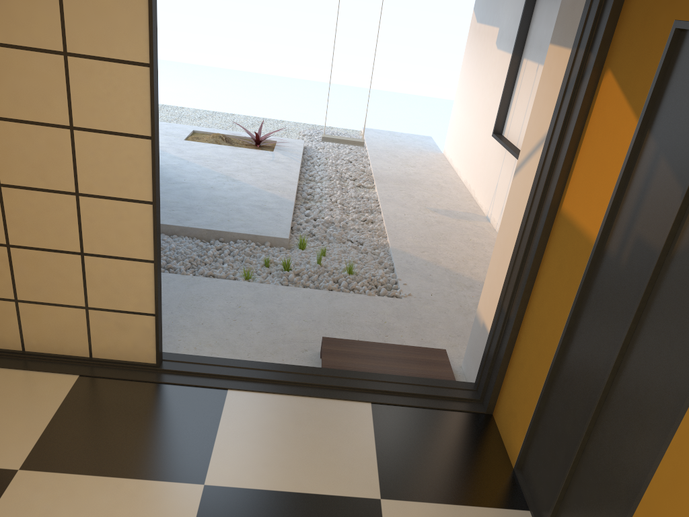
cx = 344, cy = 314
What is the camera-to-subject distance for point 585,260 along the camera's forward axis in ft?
6.78

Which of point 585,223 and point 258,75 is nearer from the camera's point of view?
point 585,223

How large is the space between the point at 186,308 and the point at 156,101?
157cm

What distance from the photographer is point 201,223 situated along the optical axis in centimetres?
462

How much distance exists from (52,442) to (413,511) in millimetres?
1401

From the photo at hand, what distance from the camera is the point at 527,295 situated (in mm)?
2518

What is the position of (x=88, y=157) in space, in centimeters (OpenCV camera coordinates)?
(-99, -61, 230)

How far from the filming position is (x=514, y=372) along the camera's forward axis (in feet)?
8.56

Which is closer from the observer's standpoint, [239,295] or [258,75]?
[239,295]

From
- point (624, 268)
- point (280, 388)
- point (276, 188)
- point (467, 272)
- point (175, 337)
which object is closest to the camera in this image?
point (624, 268)

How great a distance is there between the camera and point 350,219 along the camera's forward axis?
5.39m

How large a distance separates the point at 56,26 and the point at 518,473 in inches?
95.7

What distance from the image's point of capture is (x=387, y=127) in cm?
1290

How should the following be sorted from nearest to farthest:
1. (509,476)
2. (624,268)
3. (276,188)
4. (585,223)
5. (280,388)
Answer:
1. (624,268)
2. (585,223)
3. (509,476)
4. (280,388)
5. (276,188)

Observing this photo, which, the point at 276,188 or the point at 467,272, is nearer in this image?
the point at 467,272

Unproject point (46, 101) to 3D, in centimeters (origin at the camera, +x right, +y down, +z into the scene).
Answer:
(-110, -79, 220)

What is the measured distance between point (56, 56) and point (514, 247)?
198 centimetres

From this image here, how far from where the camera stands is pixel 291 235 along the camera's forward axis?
16.0 ft

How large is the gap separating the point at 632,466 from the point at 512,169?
409 centimetres

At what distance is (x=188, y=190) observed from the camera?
528 cm

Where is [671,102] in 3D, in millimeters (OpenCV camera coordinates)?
(936, -606, 1698)

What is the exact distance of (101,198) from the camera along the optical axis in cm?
238

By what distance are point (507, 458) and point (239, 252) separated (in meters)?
2.64
